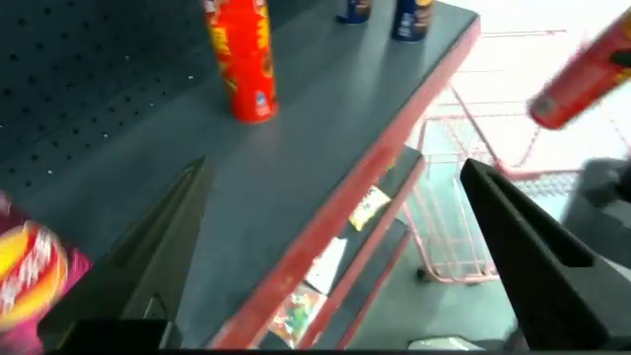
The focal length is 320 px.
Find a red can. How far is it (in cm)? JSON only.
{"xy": [238, 19], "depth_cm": 33.3}
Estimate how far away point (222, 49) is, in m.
0.37
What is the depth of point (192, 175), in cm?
11.1
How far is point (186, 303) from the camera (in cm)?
29.6
